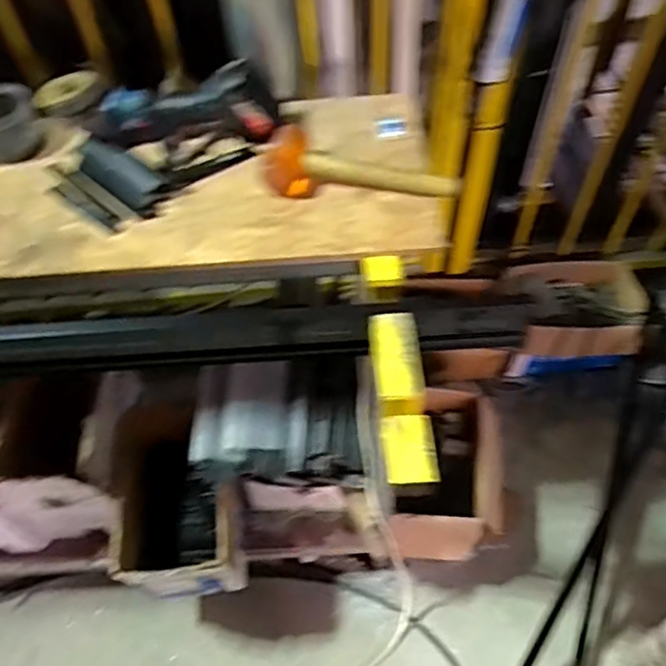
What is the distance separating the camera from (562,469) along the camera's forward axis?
1.611 meters

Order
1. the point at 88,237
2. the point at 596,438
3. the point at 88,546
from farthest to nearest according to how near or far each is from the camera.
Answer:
the point at 596,438 > the point at 88,546 > the point at 88,237

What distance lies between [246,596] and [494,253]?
113.4 centimetres

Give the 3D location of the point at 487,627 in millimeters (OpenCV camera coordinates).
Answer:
(350, 665, 1351)

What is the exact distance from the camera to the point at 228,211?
34.83 inches

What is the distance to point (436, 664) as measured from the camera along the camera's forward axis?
133.5cm

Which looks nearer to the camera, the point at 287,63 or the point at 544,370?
the point at 287,63

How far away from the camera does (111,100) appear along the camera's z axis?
0.931 meters

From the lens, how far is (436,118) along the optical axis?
1.403 metres

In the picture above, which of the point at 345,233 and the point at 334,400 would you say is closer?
the point at 345,233

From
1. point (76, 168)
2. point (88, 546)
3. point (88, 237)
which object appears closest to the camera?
point (88, 237)

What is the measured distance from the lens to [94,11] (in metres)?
1.108

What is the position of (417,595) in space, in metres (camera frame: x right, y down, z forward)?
(0.206, 0.639, 1.456)

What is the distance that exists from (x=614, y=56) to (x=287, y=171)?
6.493ft

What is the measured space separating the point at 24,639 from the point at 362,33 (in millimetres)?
1619

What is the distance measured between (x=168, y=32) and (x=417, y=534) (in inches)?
45.66

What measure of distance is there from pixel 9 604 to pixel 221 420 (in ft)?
2.862

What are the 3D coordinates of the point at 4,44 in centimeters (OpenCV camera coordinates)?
(-61.3, -53.9, 111.4)

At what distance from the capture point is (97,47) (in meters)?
1.153

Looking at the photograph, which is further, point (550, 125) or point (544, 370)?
point (544, 370)

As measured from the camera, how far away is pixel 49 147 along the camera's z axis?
100.5 cm

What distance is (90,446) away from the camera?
116.5 centimetres

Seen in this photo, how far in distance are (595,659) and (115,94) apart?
4.868 ft
